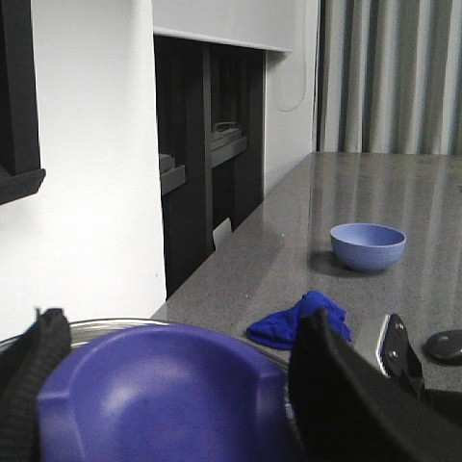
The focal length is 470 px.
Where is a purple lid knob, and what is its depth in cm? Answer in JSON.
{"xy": [166, 395], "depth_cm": 10.9}
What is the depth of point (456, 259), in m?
1.053
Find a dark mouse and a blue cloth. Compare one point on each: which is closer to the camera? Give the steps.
Dark mouse: pixel (458, 344), depth ~ 68.3 cm
Blue cloth: pixel (291, 321), depth ~ 77.2 cm
Compare the depths: 68.3 < 77.2
Answer: dark mouse
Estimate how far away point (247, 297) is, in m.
0.897
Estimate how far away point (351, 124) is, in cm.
258.9
